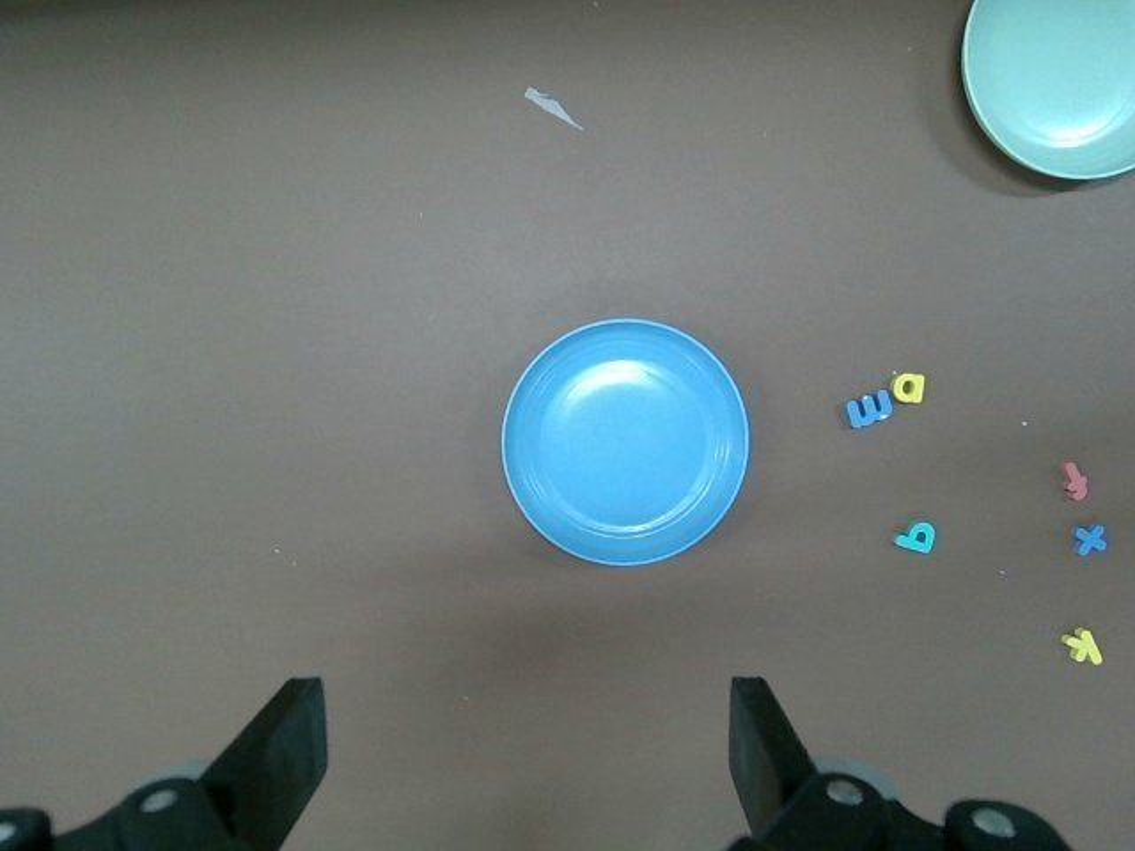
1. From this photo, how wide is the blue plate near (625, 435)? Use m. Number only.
0.196
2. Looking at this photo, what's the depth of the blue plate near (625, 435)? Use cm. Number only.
56.4
